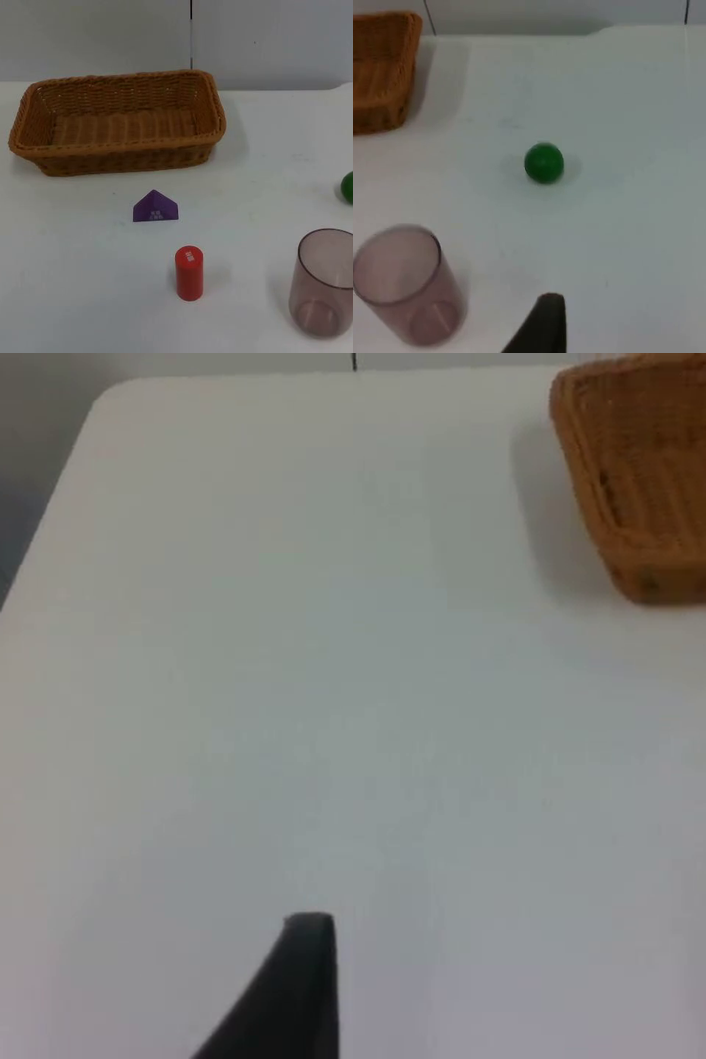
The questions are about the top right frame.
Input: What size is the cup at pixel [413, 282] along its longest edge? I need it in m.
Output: 0.106 m.
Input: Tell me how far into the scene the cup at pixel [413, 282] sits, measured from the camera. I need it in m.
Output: 0.423 m.
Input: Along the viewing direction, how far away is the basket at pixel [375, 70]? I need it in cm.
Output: 68.7 cm.
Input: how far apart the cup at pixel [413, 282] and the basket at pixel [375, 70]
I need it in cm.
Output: 40.0 cm.
